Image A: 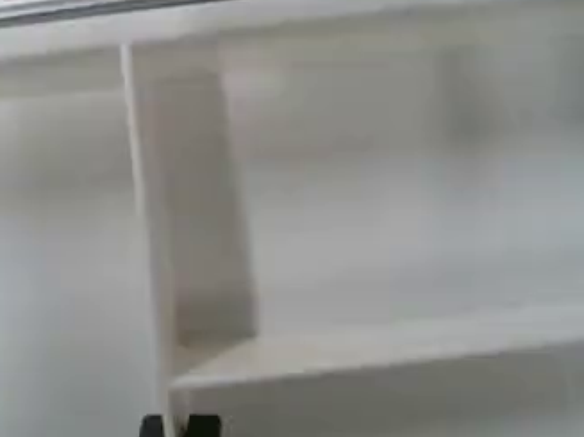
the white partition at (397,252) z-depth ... 17.0 centimeters
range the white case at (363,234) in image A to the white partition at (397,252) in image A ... 0.9 centimeters
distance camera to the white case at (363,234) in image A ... 16.9 centimeters
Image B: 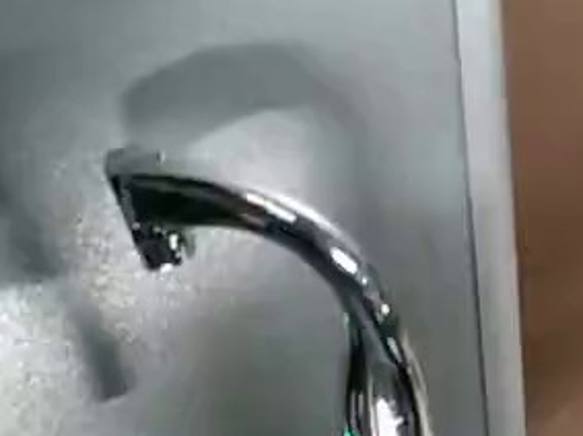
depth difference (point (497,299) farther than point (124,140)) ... 2.9 centimeters
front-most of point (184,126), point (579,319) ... point (184,126)
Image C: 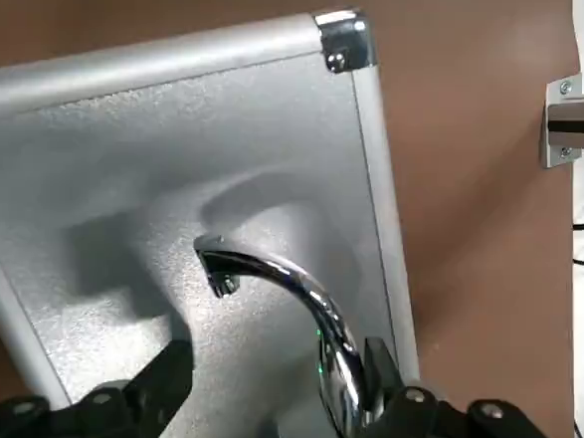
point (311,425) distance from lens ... 17.5 centimeters
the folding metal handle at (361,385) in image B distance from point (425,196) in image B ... 4.1 centimeters
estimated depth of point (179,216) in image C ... 13.6 centimeters
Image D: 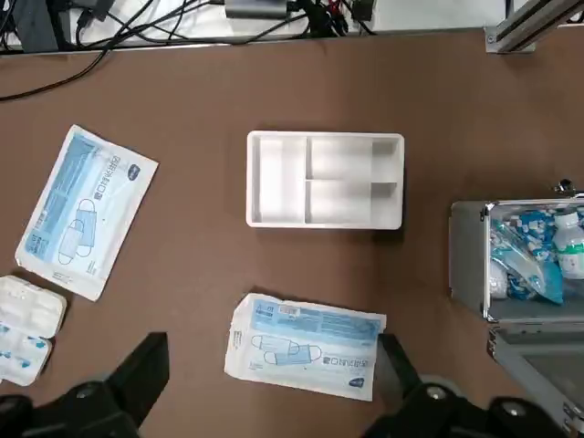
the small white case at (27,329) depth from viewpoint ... 56.9 centimeters
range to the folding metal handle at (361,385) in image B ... 15.9 centimeters
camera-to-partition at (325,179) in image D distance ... 56.4 centimeters
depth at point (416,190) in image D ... 56.7 centimeters
